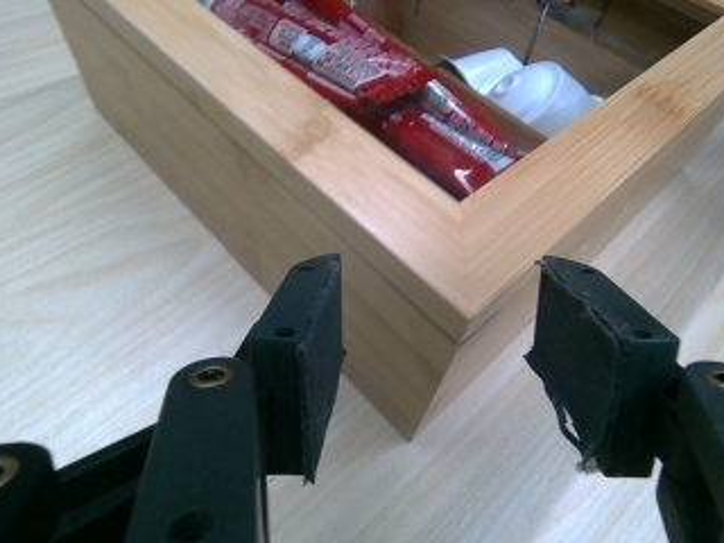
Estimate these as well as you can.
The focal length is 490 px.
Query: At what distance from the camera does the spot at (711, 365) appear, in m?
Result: 0.066 m
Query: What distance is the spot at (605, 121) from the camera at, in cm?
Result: 14.4 cm
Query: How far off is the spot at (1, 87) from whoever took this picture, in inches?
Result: 10.5 in
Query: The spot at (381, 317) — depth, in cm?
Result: 13.4 cm
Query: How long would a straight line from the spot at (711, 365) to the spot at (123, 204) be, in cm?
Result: 22.8 cm
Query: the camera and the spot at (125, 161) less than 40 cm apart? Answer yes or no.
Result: Yes
